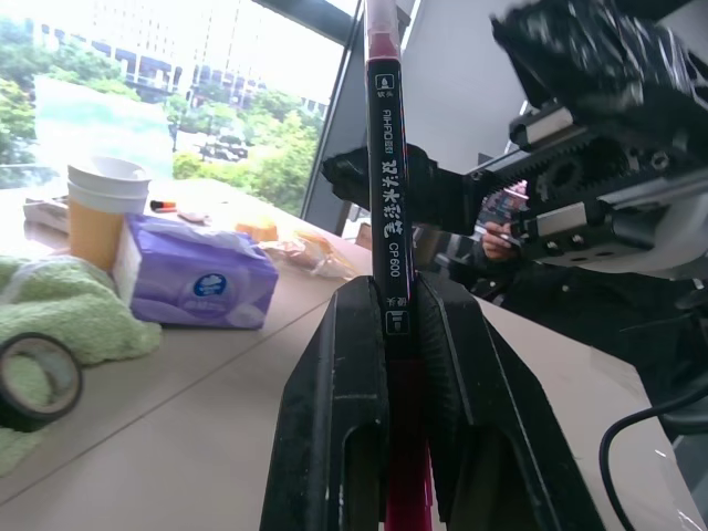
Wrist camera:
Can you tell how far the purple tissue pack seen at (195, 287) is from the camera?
Close to 34.2 cm.

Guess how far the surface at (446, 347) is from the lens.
It's 6.7 cm away.

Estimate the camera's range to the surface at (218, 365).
Estimated at 33.8 cm.

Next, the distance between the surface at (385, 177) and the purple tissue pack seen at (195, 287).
The distance is about 28.1 cm.

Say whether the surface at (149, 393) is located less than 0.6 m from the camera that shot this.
Yes

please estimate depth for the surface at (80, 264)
Around 32.3 cm.

